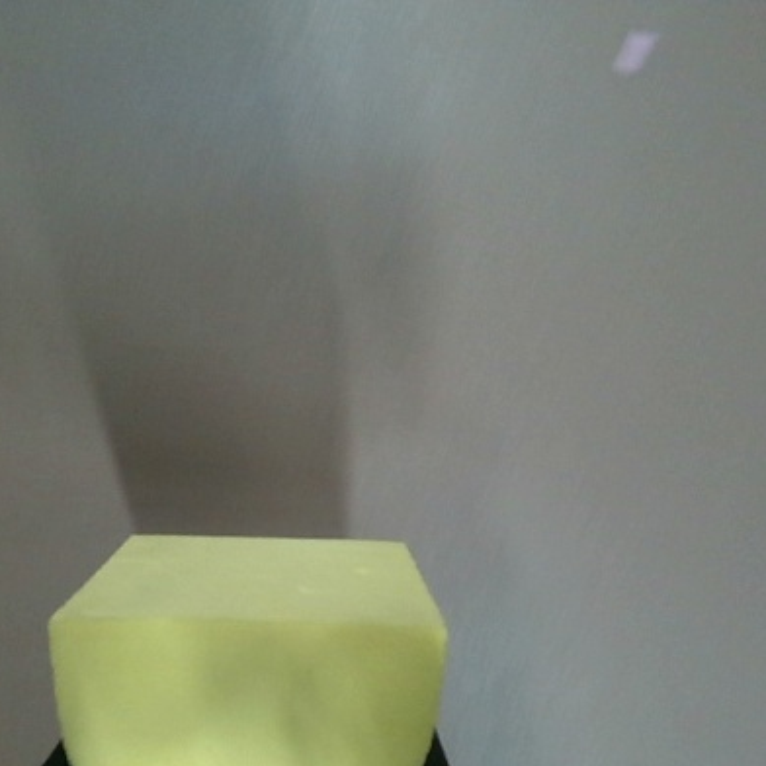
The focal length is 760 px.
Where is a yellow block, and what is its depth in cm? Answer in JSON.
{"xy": [249, 682], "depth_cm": 11.9}
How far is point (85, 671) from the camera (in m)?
0.12
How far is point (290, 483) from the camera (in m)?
0.24
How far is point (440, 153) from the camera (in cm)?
21.1
